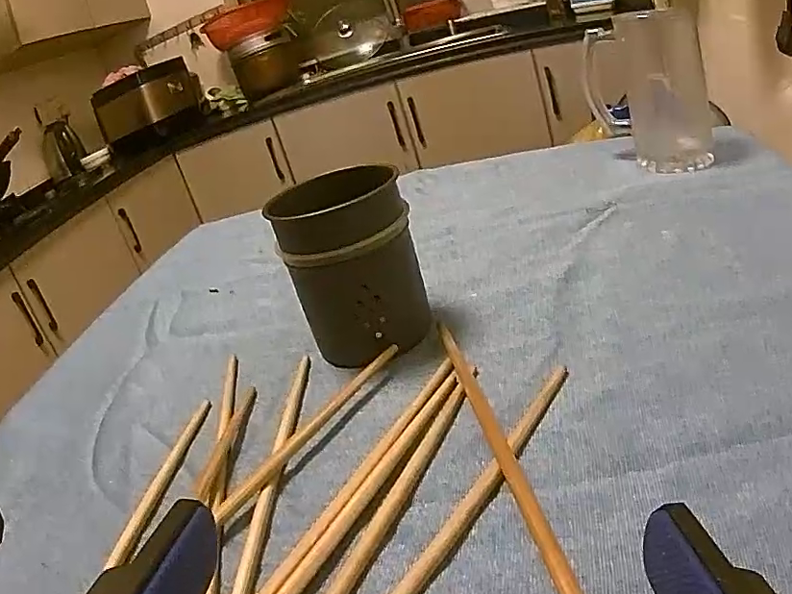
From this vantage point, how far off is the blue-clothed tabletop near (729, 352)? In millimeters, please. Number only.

274

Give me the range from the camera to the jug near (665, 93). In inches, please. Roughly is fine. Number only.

18

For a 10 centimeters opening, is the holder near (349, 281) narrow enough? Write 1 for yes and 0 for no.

1

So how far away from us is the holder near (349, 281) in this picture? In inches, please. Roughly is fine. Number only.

13

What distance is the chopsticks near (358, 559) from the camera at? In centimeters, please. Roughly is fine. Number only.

22

